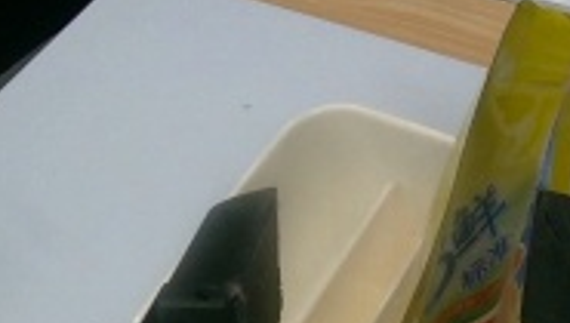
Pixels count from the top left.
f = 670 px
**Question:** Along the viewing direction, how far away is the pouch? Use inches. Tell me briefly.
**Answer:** I'd say 6.2 inches.

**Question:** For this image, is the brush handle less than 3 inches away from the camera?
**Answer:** I can't find the brush handle in this picture.

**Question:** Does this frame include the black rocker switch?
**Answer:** No

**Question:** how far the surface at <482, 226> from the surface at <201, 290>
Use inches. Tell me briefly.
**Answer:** They're about 3.6 inches apart.

